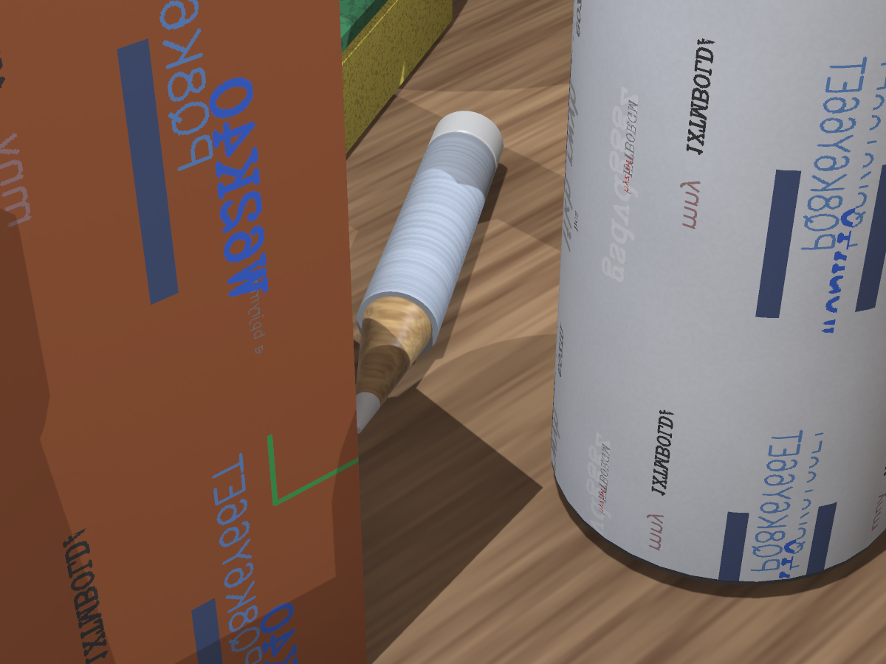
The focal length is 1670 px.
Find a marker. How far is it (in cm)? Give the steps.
Pixel: (424, 255)
Edges: (380, 258), (454, 288)
Apparent size = sqrt((454 - 380)^2 + (288 - 258)^2) = 80 px
Actual size ≈ 1.7 cm
Depth = focal length * actual size / apparent size = 1670 * 1.7 / 80 = 35.5 cm
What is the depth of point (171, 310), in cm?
21.5
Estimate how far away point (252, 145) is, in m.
0.210
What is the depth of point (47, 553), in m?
0.221
